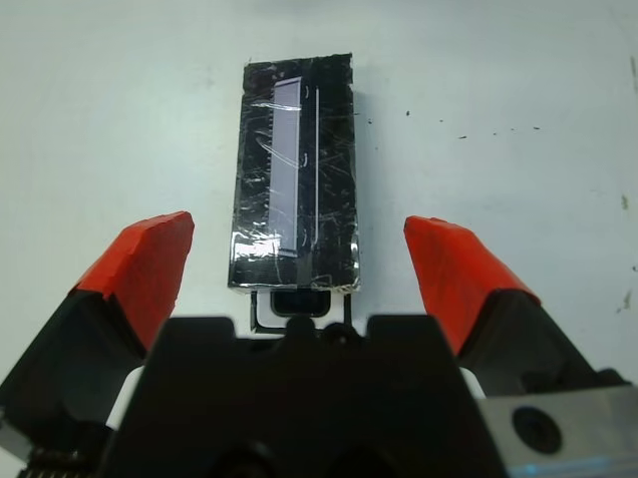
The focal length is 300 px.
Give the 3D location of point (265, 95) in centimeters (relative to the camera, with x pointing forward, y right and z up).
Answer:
(15.4, -2.7, 7.3)

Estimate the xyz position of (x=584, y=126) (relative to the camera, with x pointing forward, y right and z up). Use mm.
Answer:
(163, 136, 58)

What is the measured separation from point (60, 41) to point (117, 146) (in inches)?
3.65

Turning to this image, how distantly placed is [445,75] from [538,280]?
119mm

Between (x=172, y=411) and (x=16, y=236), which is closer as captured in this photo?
(x=172, y=411)

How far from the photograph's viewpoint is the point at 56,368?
5.9 cm

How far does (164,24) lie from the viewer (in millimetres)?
190

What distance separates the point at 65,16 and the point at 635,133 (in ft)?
1.167

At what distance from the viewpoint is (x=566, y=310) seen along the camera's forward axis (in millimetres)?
157

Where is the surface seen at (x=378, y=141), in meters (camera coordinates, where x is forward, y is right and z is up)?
(0.173, 0.033, 0.054)

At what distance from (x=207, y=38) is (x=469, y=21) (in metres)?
0.152

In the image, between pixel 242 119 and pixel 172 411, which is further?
pixel 242 119

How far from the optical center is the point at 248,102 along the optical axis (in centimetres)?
15.4

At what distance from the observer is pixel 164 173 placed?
18.3cm

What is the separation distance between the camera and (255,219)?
13.8 cm

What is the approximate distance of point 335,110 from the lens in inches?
5.83

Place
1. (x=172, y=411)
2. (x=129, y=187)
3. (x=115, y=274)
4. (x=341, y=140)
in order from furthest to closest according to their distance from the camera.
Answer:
(x=129, y=187)
(x=341, y=140)
(x=115, y=274)
(x=172, y=411)

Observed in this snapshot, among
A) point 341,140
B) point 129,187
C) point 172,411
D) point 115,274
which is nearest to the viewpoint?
point 172,411

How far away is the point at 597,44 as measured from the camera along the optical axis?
0.165m

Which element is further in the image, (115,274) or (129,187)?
(129,187)

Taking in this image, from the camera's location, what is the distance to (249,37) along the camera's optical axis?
0.604 feet

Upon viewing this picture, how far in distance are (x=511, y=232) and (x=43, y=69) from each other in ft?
1.031

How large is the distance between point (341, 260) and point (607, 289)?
0.454 feet
